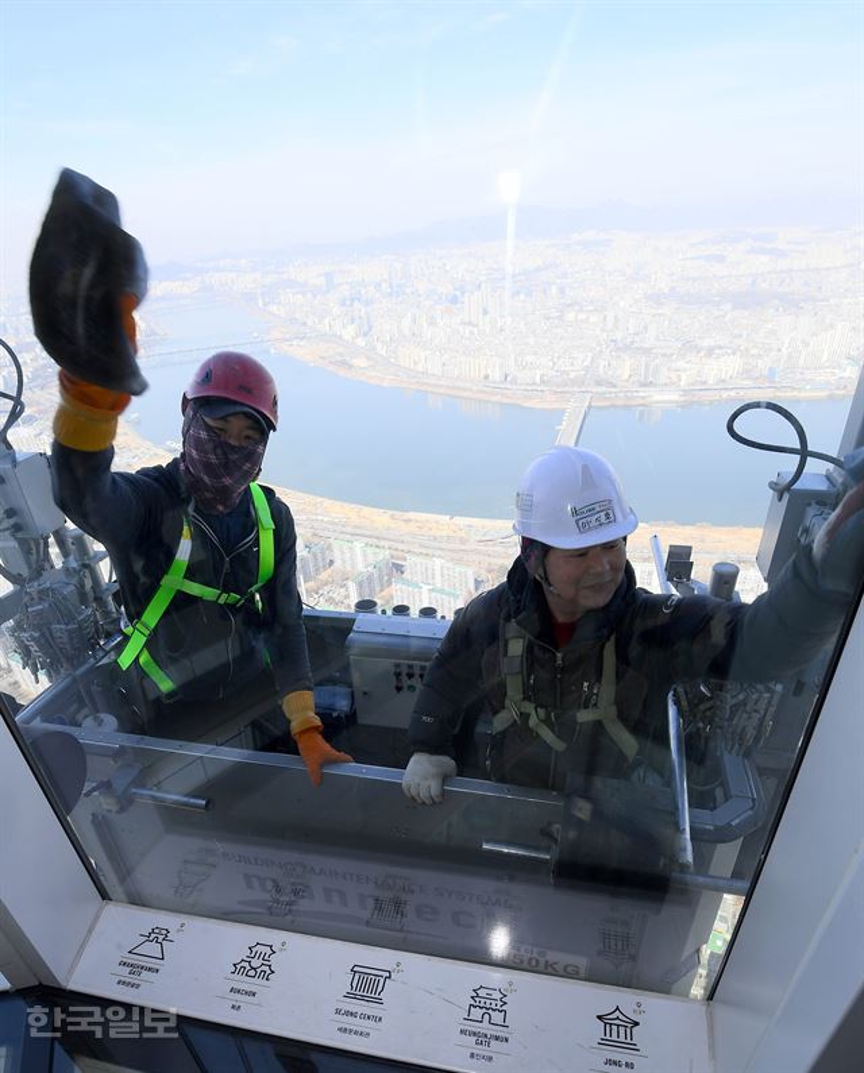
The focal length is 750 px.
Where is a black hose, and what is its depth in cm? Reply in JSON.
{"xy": [776, 448], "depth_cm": 137.6}
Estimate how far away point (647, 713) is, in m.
1.52
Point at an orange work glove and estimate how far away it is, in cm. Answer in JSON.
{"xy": [93, 401], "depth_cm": 109.7}
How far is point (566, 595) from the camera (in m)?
1.52
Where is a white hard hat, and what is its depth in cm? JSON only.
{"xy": [571, 501], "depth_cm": 149.0}
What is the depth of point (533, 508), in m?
1.53
